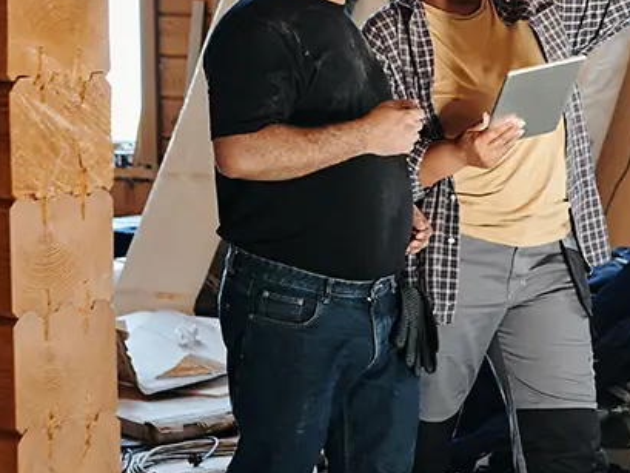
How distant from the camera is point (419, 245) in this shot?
418 cm

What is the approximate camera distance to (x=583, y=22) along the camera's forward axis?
4.32 metres

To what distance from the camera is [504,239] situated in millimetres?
4217

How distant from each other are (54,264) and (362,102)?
2.50 feet

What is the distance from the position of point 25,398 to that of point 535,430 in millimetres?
1150

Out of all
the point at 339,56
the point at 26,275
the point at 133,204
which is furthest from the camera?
the point at 133,204

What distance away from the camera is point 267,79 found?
12.9 ft

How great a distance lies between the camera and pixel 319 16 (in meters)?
3.99

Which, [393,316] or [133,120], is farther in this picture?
[133,120]

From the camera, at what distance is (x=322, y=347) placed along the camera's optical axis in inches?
158

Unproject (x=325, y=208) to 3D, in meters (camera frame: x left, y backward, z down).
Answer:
(-0.02, -3.96, -0.04)

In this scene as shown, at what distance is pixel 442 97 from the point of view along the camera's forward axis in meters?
4.22

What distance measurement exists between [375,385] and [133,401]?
2892 mm

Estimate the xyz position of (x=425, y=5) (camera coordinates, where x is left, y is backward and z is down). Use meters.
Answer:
(-0.19, -4.23, -0.39)

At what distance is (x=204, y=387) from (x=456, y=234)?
3040 mm

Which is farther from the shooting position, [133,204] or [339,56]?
[133,204]

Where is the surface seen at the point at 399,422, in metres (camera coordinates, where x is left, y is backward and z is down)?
(-0.14, -4.19, 0.31)

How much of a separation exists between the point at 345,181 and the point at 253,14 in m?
0.30

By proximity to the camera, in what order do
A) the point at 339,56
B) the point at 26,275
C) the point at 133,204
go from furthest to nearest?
the point at 133,204, the point at 339,56, the point at 26,275

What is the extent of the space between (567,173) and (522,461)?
50cm

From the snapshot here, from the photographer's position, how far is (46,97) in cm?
339

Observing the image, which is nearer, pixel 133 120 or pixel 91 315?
pixel 91 315

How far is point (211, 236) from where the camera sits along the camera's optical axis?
25.7 feet
